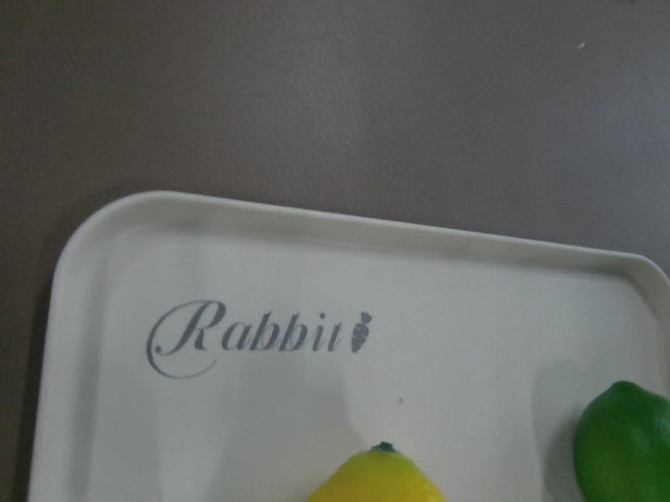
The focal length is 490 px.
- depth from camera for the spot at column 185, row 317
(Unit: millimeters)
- 193 mm
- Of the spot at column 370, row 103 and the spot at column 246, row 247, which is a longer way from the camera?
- the spot at column 370, row 103
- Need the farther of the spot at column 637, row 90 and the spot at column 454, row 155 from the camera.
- the spot at column 637, row 90
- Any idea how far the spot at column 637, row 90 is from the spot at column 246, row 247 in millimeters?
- 328 mm
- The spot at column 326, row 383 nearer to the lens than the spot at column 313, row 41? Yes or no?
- yes
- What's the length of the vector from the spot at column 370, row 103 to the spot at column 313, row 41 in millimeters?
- 42 mm
